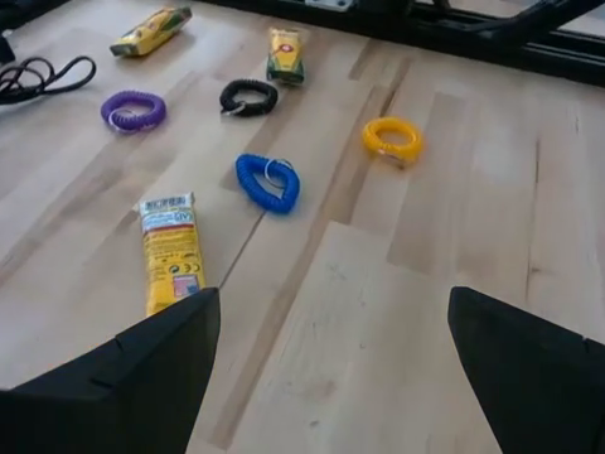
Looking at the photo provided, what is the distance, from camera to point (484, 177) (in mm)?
316

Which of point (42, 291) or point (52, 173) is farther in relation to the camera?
point (52, 173)

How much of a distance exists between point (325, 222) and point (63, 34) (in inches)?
14.66

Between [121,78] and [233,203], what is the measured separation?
19.9 centimetres

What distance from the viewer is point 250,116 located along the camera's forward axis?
354 mm

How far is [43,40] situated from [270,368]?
16.79 inches

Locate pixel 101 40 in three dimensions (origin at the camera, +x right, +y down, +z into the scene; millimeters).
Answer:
(-212, -196, 427)

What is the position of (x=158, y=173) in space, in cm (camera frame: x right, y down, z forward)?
(-10.7, -4.0, 30.3)

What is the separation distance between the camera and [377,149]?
32.2 centimetres

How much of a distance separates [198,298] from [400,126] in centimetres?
28.4

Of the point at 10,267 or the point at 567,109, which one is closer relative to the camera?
the point at 10,267

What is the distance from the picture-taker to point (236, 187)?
29.7 cm

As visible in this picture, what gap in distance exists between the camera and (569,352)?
2.74 inches

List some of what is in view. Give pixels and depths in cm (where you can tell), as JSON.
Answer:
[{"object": "orange ring", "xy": [391, 136]}, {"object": "purple ring", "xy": [134, 110]}, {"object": "blue ring", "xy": [270, 180]}, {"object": "yellow packet", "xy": [167, 250], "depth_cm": 23.4}, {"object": "black ring", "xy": [247, 96]}]

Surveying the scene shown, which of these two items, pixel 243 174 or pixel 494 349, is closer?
pixel 494 349

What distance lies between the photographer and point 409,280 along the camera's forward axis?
251 millimetres

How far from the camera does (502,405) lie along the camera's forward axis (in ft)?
0.276

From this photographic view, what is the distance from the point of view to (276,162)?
0.300 m
